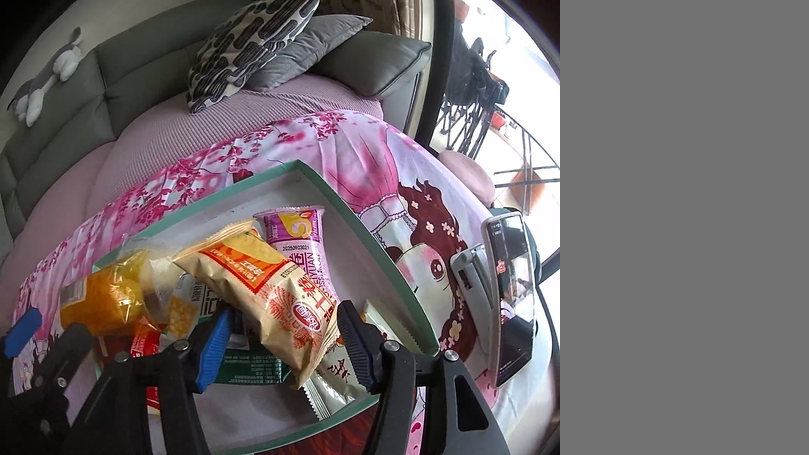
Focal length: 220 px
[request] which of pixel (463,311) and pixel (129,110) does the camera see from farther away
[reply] Looks like pixel (129,110).
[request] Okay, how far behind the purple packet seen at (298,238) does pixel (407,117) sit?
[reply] By about 33.4 cm.
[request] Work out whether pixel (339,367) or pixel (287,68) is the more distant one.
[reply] Farther: pixel (287,68)
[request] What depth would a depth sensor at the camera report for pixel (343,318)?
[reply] Roughly 10.0 cm from the viewpoint.
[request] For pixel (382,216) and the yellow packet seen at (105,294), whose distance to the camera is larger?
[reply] Pixel (382,216) lies farther out.
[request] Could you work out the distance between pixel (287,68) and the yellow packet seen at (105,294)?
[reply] Around 54.5 cm, point to point.
